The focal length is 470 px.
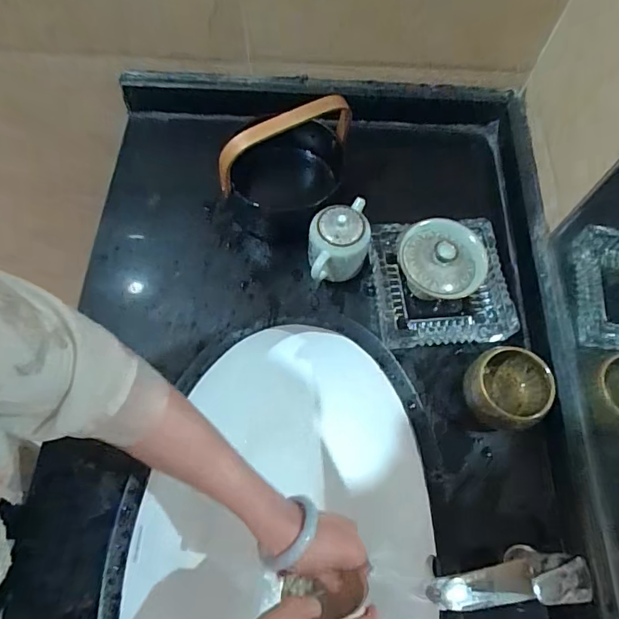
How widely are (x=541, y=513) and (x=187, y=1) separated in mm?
681

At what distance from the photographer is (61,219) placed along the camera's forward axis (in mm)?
882

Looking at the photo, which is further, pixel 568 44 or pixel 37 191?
pixel 37 191

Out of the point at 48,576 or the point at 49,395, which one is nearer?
the point at 49,395

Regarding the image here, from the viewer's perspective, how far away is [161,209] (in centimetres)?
63.9

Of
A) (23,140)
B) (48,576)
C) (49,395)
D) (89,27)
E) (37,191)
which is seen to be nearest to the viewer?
(49,395)

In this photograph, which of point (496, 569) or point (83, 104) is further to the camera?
point (83, 104)

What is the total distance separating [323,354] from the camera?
0.610 m

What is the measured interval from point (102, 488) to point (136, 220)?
1.125 ft

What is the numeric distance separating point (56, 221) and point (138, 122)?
347 millimetres

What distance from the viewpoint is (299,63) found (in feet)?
2.006

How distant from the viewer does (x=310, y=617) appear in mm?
393

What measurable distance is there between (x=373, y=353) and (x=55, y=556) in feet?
1.244

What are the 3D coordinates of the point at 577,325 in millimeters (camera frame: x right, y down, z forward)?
(320, 19, 561)

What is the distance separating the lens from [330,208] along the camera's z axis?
53.6cm

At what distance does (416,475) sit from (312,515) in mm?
189

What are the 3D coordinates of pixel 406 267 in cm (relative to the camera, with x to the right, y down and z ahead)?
(10.5, -4.5, 50.8)

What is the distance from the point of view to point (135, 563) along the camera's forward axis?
48.0 centimetres

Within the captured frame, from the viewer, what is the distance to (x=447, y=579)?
383 millimetres

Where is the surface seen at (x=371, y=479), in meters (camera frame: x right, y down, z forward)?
(0.080, 0.220, 0.607)

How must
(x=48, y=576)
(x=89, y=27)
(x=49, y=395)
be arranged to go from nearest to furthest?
(x=49, y=395) → (x=48, y=576) → (x=89, y=27)

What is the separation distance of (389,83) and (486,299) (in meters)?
0.328

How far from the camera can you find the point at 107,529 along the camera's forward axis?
1.492ft
